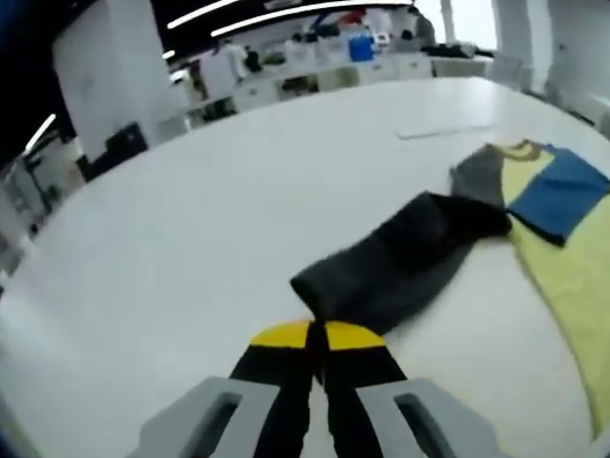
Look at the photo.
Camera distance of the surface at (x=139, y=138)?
184.3cm

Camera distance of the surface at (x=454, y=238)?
20.4cm

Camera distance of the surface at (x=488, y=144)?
33.8cm

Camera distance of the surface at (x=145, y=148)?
192.4cm

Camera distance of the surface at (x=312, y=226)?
29.1cm

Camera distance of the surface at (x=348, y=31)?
432.3cm

